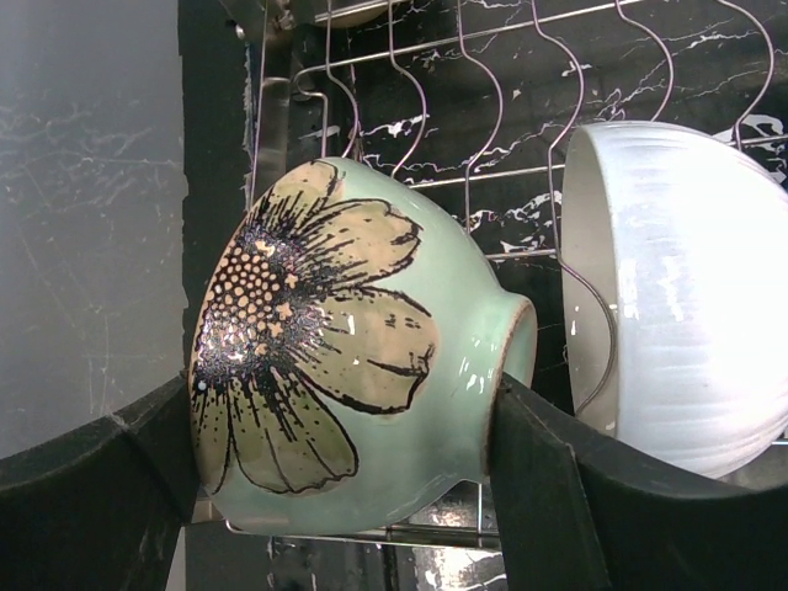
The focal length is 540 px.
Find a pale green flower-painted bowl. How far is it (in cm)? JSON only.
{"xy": [365, 331], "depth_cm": 11.7}
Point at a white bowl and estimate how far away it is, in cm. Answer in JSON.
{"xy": [717, 267], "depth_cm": 12.7}
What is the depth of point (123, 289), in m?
0.37
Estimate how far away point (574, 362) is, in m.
0.23
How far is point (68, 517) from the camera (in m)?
0.07
